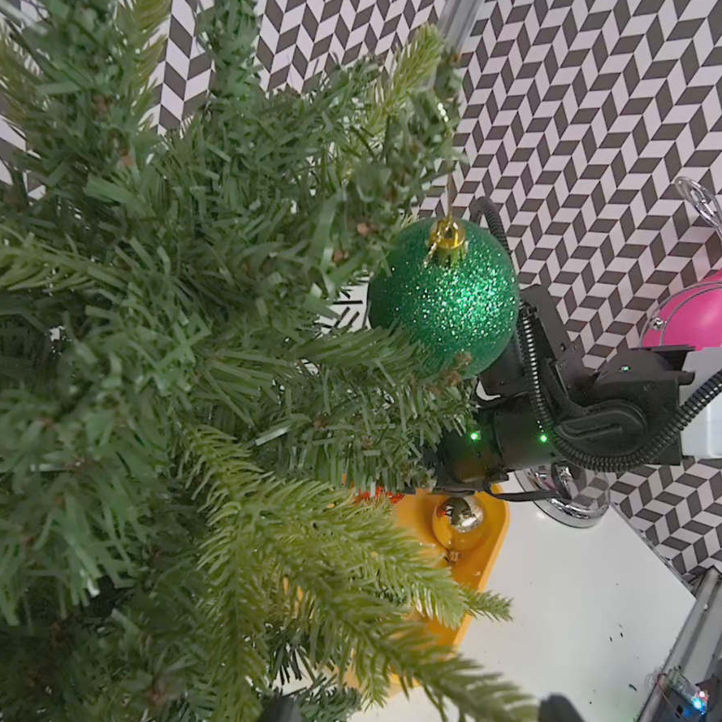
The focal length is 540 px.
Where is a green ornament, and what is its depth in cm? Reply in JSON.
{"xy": [442, 293], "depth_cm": 18.3}
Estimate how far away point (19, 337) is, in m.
0.15
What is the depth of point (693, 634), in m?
0.64
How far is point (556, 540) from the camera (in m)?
0.65
